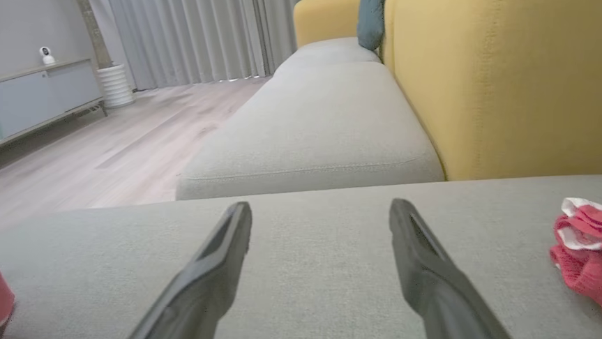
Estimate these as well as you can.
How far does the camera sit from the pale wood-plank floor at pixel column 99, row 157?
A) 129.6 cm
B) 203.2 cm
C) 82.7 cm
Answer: B
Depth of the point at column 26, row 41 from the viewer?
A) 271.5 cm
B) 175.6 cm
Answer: A
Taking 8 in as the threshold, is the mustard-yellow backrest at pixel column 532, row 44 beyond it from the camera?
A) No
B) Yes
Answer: B
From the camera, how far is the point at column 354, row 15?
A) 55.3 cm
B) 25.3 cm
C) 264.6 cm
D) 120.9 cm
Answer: C
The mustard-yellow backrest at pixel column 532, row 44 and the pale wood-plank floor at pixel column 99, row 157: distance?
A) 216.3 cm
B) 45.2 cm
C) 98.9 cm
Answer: A
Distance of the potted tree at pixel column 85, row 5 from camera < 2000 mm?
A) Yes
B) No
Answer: B
